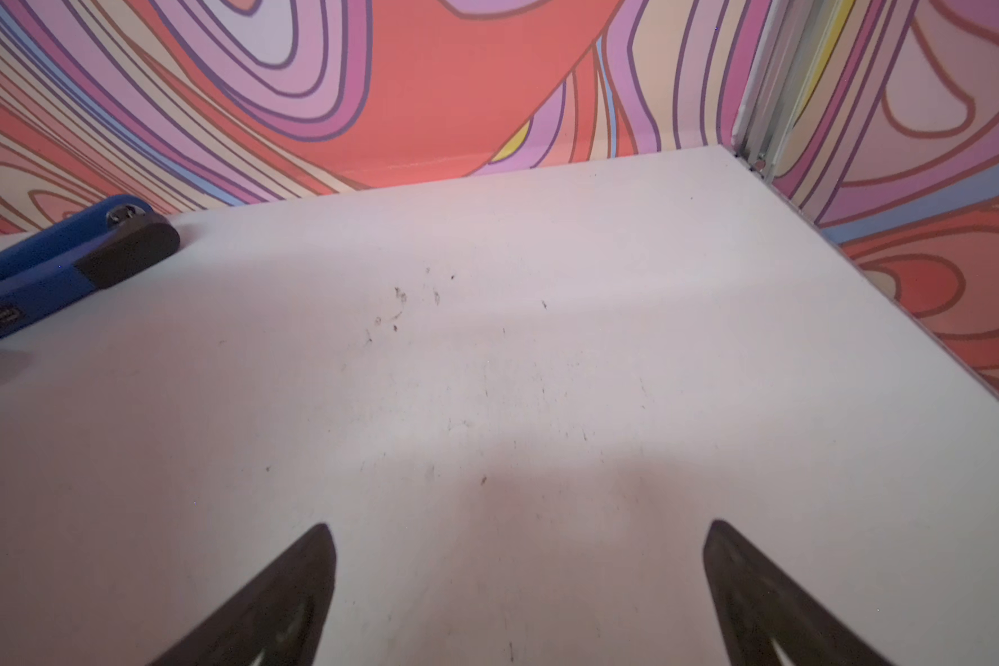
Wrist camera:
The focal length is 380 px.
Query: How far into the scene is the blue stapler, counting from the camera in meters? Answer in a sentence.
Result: The range from the camera to the blue stapler is 0.292 m.
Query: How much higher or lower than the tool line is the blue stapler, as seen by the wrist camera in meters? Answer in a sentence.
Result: To line the gripper up with the blue stapler in its own frame, it must move 0.009 m up.
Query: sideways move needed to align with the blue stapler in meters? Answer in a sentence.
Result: The arm's lateral step to align the jaws with the blue stapler is 0.329 m left.
